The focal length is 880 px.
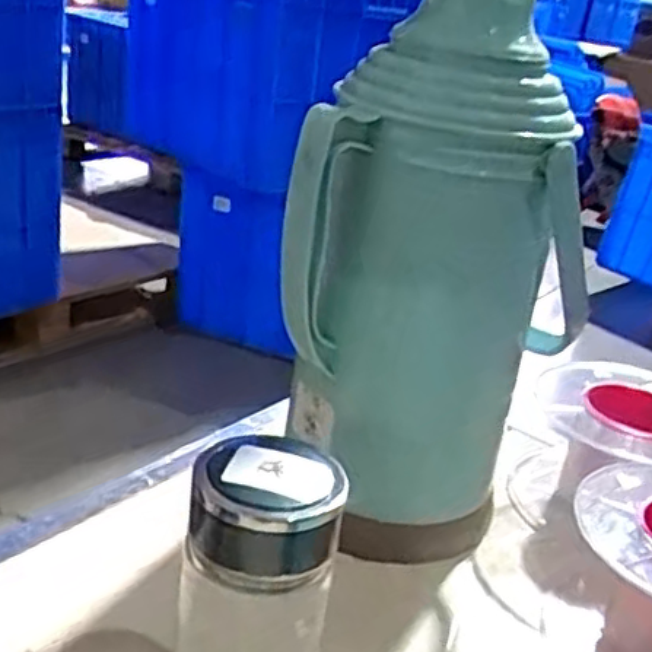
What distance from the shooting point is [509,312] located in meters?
0.566

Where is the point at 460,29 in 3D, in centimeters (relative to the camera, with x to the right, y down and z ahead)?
(8.1, -17.8, 53.2)

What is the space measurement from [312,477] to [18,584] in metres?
0.723

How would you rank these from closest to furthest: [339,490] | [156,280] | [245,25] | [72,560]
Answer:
[339,490], [72,560], [245,25], [156,280]

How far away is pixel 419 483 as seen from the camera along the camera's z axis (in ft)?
2.005

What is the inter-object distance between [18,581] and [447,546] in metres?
0.569

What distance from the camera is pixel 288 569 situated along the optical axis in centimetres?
36.8

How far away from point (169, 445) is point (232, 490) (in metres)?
1.354

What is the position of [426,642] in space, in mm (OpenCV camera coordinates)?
(61, 192, 529)

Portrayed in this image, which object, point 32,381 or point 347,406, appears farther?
point 32,381

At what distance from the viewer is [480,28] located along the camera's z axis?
52.6cm

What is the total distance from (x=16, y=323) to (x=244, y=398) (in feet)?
1.651

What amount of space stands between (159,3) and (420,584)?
149.7 cm

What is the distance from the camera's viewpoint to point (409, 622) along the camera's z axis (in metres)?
0.547

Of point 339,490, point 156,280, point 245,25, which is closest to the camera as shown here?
point 339,490

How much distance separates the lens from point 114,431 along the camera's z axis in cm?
169.4

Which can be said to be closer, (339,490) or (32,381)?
(339,490)

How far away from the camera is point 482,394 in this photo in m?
0.592

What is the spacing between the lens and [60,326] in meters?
1.812

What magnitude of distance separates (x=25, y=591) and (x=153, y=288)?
3.926ft

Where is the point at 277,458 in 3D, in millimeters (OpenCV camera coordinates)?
(-20, 56, 368)

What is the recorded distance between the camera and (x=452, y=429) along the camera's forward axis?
1.982 ft

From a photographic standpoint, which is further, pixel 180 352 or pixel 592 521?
pixel 180 352
